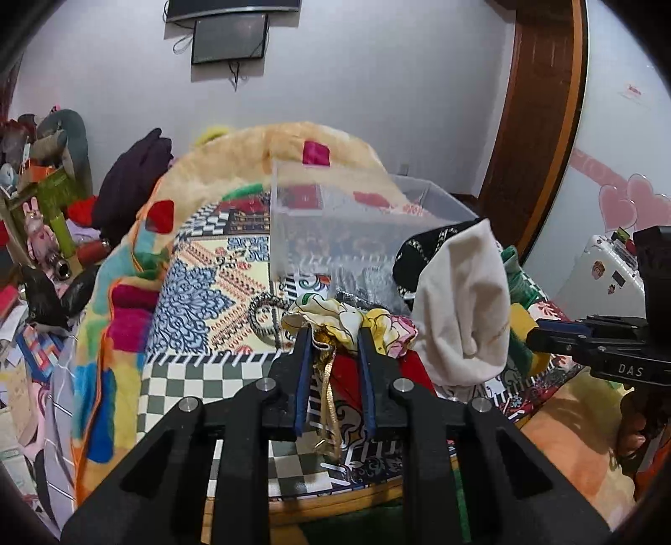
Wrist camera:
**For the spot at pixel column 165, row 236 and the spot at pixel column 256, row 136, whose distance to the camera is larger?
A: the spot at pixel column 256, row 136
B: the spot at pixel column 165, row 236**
A

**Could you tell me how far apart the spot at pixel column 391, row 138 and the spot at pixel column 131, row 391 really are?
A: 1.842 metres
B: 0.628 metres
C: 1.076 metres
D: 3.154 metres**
A

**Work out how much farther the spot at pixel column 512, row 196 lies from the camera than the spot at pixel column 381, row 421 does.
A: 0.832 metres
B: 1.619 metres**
B

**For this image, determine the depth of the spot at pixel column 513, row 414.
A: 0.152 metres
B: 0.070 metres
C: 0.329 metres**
A

